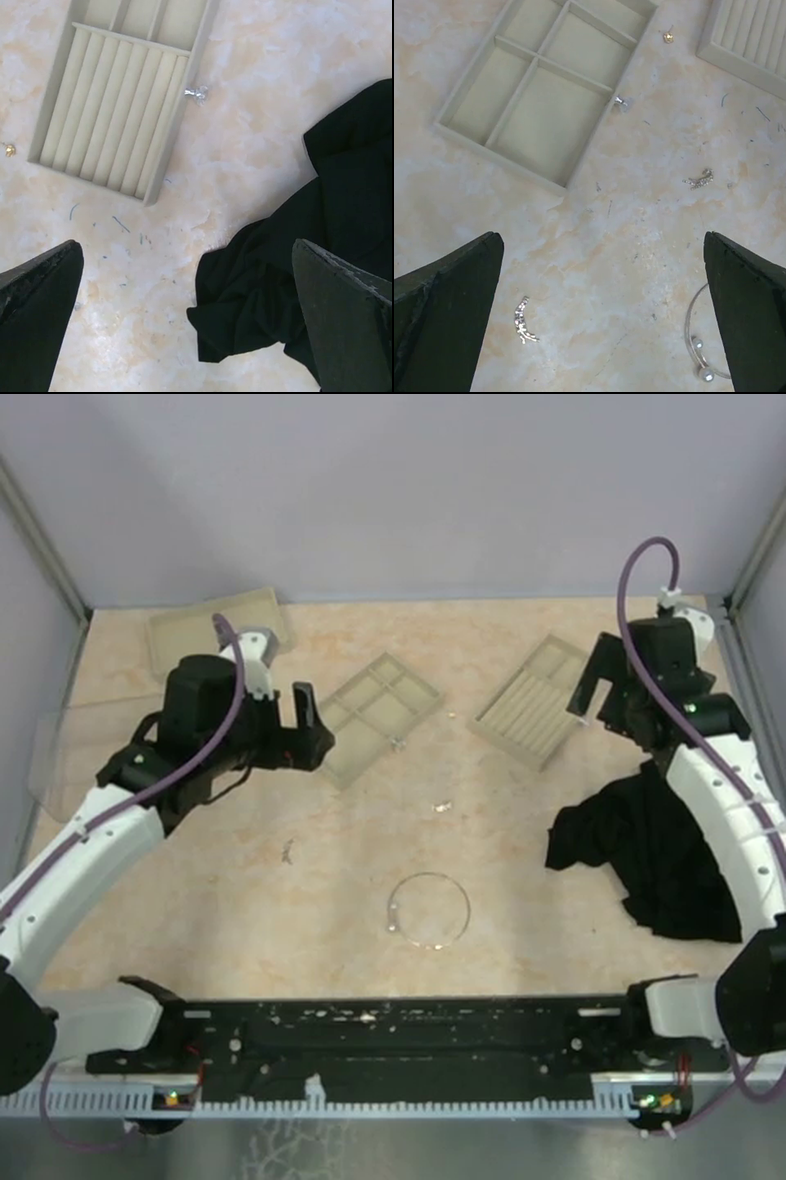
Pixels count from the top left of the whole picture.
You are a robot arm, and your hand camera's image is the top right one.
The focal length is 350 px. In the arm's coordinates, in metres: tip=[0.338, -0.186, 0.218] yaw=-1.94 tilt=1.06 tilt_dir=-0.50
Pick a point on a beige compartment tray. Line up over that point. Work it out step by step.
Beige compartment tray: at (543, 81)
Spot straight below the gripper: (554, 251)
Offset right in the image ≈ -0.017 m
Offset up in the image ≈ 0.170 m
Image right, in the arm's axes = (cos(yaw), sin(yaw)) = (cos(-1.94), sin(-1.94)) = (-0.361, -0.933)
Image up, in the arm's axes = (-sin(yaw), cos(yaw)) = (0.933, -0.361)
Move = offset right · image right + offset up · image up = -0.017 · (-0.361, -0.933) + 0.170 · (0.933, -0.361) = (0.165, -0.046) m
Goal = tip + move = (0.338, -0.186) + (0.165, -0.046) = (0.503, -0.232) m
Distance to move = √(0.165² + (-0.046)²) = 0.171 m
Lined up before moving (within 0.02 m)? 0.171 ≥ 0.02, so no
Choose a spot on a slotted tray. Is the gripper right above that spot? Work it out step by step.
Slotted tray: at (764, 37)
Spot straight below the gripper: (554, 251)
Offset right in the image ≈ 0.241 m
Offset up in the image ≈ 0.255 m
Image right, in the arm's axes = (cos(yaw), sin(yaw)) = (cos(-1.94), sin(-1.94)) = (-0.361, -0.933)
Image up, in the arm's axes = (-sin(yaw), cos(yaw)) = (0.933, -0.361)
Move = offset right · image right + offset up · image up = 0.241 · (-0.361, -0.933) + 0.255 · (0.933, -0.361) = (0.151, -0.317) m
Goal = tip + move = (0.338, -0.186) + (0.151, -0.317) = (0.489, -0.503) m
Distance to move = √(0.151² + (-0.317)²) = 0.351 m
Lined up (within 0.02 m)? 0.351 ≥ 0.02, so no
